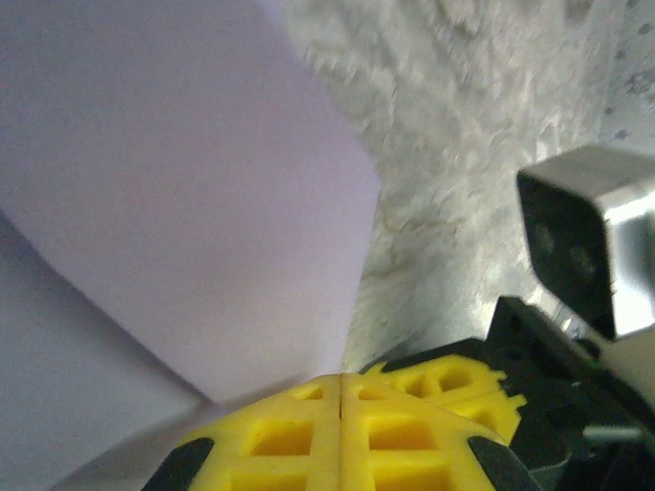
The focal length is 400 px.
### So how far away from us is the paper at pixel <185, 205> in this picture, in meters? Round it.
about 0.08m

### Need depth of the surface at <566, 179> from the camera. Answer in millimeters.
about 102mm

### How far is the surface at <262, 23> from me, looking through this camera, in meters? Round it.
about 0.08m

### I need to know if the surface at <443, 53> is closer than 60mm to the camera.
no

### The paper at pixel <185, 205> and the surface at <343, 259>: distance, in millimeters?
about 55mm

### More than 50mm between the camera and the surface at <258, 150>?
yes

